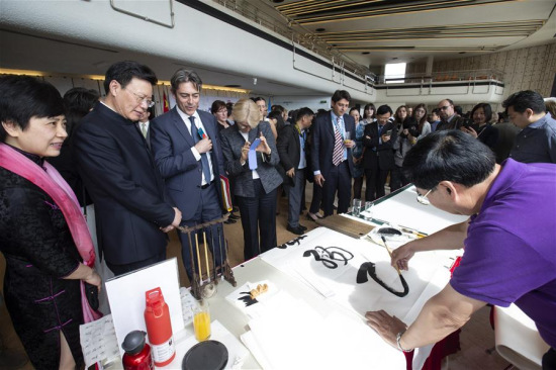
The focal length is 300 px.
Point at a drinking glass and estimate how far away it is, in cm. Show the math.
Location: (201, 320)
Edge pixels: (201, 300), (202, 341)
Span in the image = √((202 - 201)² + (341 - 300)²) = 41 px
Actual span ≈ 14.6 cm
Depth = focal length × actual span / span in the image = 300 × 14.6 / 41 = 106.8 cm
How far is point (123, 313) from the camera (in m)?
1.000
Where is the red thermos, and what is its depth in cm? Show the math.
Location: (159, 328)
Edge pixels: (153, 289), (165, 365)
Span in the image = √((165 - 153)² + (365 - 289)²) = 77 px
Actual span ≈ 24.7 cm
Depth = focal length × actual span / span in the image = 300 × 24.7 / 77 = 96.2 cm
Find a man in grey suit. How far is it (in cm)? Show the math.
Location: (191, 160)
Edge pixels: (179, 71), (197, 269)
Span in the image = √((197 - 179)² + (269 - 71)²) = 199 px
Actual span ≈ 129.8 cm
Depth = focal length × actual span / span in the image = 300 × 129.8 / 199 = 195.7 cm
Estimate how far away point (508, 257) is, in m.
0.880
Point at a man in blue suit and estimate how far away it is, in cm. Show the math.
Location: (124, 172)
Edge pixels: (114, 65), (134, 269)
Span in the image = √((134 - 114)² + (269 - 65)²) = 205 px
Actual span ≈ 102.5 cm
Depth = focal length × actual span / span in the image = 300 × 102.5 / 205 = 150.0 cm
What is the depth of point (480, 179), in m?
1.011
